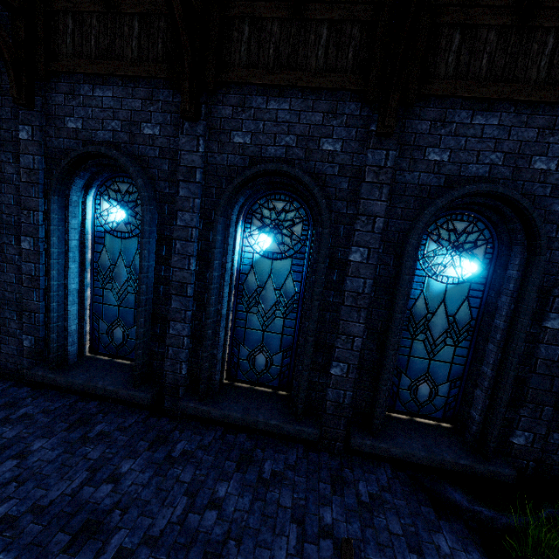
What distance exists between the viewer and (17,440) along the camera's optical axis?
4.39 metres

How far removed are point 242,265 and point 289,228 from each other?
1.11m

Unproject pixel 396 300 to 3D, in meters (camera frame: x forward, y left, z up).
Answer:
(4.26, -1.79, -0.33)

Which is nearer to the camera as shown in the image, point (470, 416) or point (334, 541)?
point (334, 541)

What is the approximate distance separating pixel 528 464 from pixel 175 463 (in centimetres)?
563

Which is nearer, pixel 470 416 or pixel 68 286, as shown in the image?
pixel 470 416

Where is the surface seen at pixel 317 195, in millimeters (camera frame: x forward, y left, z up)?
(4172, -567, 1258)

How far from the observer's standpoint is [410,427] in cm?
488

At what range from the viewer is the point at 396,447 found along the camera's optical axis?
4449mm

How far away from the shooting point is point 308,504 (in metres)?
3.95

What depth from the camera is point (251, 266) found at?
5.16 m

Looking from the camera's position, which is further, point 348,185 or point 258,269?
point 258,269

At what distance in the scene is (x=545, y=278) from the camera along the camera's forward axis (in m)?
4.15

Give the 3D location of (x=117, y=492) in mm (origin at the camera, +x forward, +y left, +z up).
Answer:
(3777, 2190, -2874)

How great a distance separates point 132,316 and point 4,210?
9.94 ft

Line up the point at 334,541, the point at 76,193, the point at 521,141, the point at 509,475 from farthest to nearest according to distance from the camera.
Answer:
the point at 76,193 → the point at 509,475 → the point at 521,141 → the point at 334,541

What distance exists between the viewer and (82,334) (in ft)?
18.9

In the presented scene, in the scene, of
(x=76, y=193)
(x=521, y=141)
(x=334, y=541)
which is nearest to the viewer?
(x=334, y=541)

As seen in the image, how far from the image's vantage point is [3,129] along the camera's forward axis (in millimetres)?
5047

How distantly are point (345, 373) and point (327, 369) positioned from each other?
0.97 ft

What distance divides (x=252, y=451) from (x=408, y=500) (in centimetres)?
250

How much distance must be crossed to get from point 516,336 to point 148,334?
5.98m

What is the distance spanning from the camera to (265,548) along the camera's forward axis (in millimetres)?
3334
